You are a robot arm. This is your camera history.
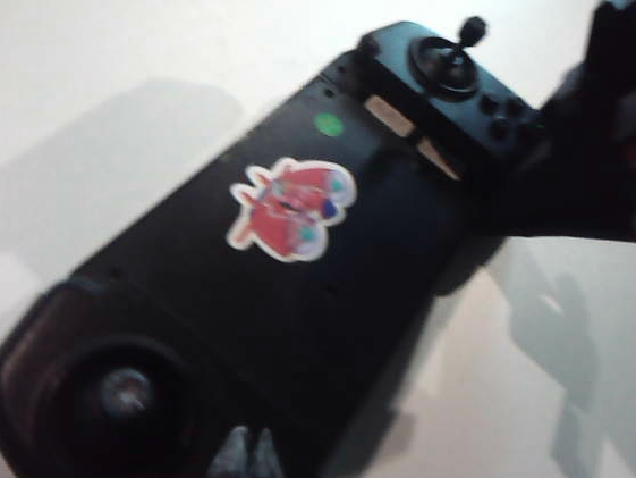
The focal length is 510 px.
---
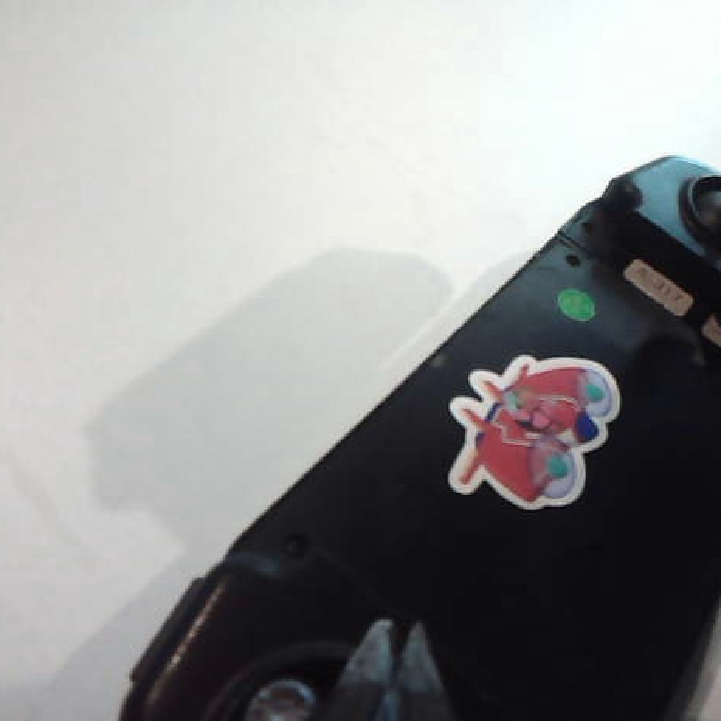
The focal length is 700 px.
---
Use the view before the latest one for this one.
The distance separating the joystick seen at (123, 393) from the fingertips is 0.03 metres.
